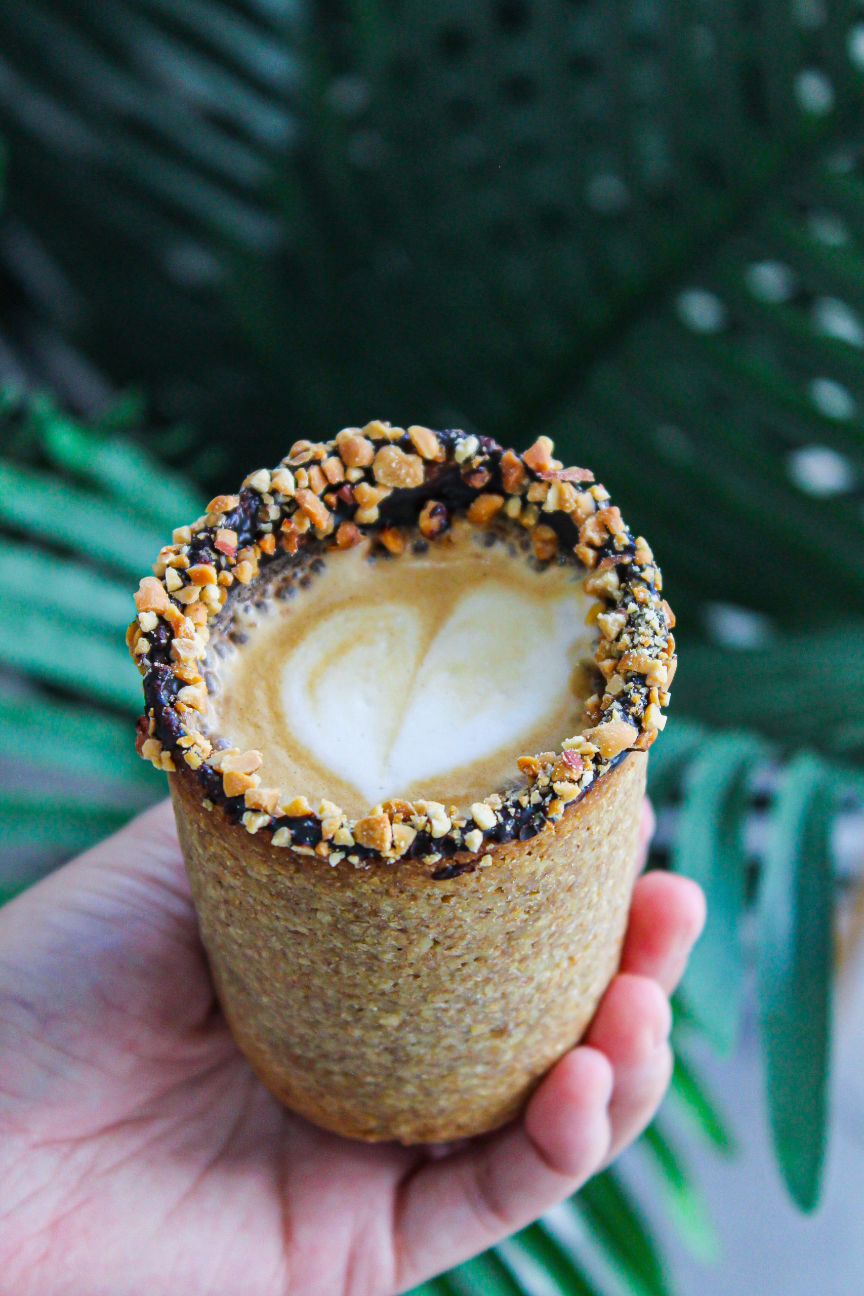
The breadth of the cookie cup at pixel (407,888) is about 2 inches.
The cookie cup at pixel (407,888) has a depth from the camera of 8 inches.
